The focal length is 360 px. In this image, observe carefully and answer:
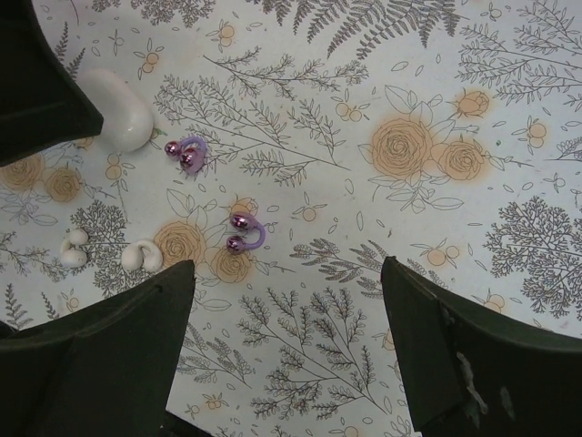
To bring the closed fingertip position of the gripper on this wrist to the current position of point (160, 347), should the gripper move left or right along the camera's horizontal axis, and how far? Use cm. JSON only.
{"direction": "left", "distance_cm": 3.9}

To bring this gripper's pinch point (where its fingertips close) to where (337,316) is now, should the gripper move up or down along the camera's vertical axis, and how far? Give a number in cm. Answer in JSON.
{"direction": "down", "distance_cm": 4.4}

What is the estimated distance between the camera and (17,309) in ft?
0.889

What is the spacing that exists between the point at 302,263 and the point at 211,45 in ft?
0.573

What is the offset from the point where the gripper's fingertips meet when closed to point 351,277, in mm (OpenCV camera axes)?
(42, 18, 93)

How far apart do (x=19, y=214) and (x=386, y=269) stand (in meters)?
0.284

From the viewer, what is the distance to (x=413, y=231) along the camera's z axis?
239mm

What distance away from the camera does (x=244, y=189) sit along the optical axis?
10.04 inches

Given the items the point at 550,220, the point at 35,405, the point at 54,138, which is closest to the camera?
the point at 35,405

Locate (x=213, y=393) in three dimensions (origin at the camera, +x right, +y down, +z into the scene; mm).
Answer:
(-55, 120, 248)

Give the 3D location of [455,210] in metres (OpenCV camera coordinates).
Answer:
(0.109, -0.008, 0.237)

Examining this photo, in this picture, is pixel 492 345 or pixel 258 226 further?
pixel 258 226

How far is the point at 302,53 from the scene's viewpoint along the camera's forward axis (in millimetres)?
257

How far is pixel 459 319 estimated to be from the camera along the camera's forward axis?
3.35 inches

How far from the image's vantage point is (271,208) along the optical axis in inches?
9.91

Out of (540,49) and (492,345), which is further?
(540,49)

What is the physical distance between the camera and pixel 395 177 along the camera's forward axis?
24.3cm

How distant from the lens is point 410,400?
115 millimetres

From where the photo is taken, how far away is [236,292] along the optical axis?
0.823ft

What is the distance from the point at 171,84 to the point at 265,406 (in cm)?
24.2

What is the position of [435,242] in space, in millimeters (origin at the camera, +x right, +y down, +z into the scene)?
(96, 13, 237)

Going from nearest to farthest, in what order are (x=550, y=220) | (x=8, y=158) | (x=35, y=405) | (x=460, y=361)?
1. (x=35, y=405)
2. (x=460, y=361)
3. (x=8, y=158)
4. (x=550, y=220)

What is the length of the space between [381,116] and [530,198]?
0.111m

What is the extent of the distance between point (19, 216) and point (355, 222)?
258 mm

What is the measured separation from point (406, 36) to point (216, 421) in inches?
11.77

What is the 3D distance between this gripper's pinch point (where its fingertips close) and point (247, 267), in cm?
10.7
